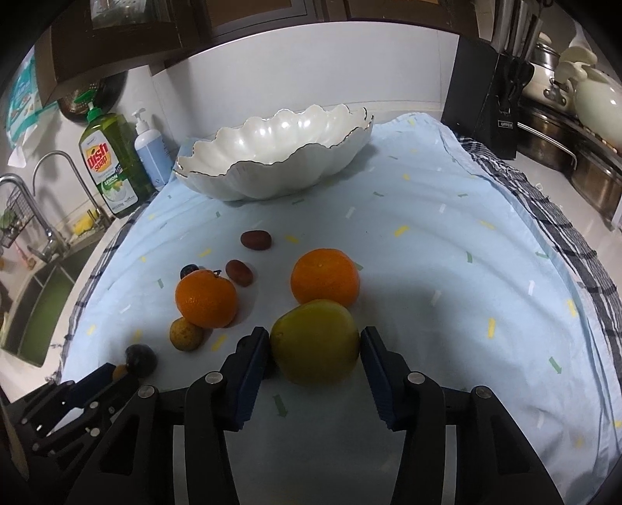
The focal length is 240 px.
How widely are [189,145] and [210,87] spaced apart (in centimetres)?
12.8

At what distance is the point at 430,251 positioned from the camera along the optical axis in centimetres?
18.1

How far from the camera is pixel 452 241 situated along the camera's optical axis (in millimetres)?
184

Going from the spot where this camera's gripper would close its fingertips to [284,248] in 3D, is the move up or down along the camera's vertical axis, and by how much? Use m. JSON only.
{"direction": "up", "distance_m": 0.054}

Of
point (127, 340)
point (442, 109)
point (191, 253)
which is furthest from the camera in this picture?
point (442, 109)

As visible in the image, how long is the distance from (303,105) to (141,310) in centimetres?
44.7

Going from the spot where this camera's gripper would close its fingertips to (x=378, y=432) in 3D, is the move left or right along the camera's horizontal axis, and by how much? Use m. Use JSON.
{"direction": "right", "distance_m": 0.033}

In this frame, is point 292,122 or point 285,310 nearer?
point 285,310

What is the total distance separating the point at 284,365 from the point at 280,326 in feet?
0.06

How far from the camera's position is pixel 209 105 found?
1.202ft

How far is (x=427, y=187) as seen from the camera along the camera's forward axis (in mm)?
246

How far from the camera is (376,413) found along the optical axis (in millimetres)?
111

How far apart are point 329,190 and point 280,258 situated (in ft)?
0.37

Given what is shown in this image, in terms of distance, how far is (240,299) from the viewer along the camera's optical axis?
0.599 feet

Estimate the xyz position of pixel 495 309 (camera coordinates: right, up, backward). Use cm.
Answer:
(13.0, -3.0, -13.5)

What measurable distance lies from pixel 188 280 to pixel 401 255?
16.3cm

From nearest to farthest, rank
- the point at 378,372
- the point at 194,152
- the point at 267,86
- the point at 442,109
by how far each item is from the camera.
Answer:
the point at 378,372, the point at 194,152, the point at 267,86, the point at 442,109

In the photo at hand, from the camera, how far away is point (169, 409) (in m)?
0.06

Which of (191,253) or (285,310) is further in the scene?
(191,253)

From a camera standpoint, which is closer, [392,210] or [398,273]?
[398,273]

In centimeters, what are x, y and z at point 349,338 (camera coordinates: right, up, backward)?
(1.7, -3.3, -11.0)

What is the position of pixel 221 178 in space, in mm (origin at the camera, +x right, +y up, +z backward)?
(-93, 90, -217)

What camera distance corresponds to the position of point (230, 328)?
16.5 centimetres

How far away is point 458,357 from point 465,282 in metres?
0.06

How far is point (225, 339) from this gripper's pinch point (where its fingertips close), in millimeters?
73

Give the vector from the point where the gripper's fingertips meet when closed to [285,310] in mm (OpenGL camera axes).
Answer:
(-21, 6, -40)

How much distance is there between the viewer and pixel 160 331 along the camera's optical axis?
17.2 centimetres
